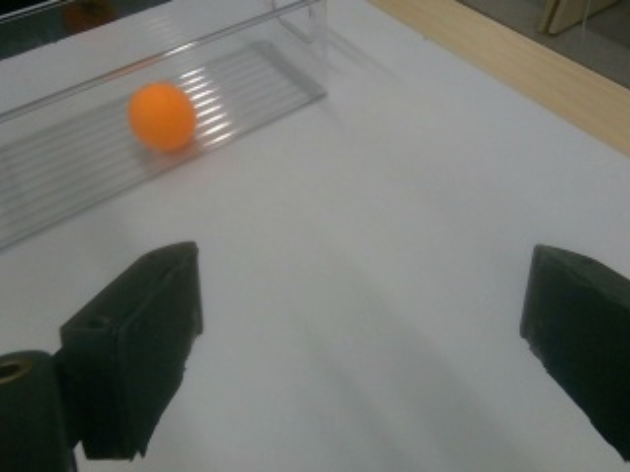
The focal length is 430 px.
Query: Does the small orange ball at pixel 162,111 fit in 75mm of space side to side?
Result: yep
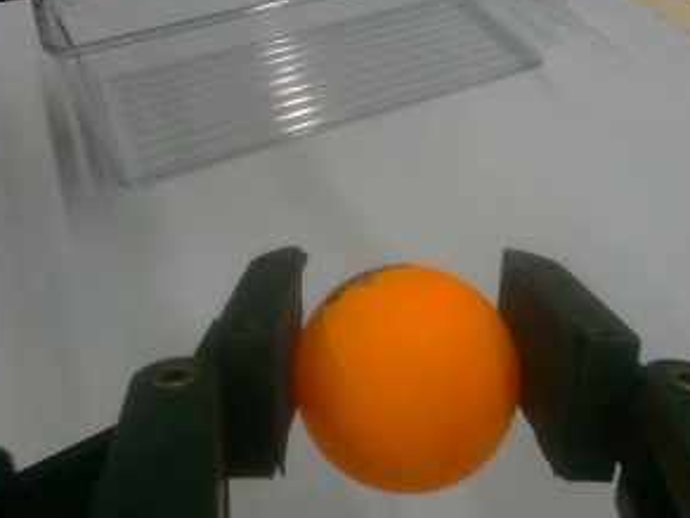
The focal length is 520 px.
Query: Does the orange ball at pixel 407,370 fit in 80mm of space side to side?
Result: yep
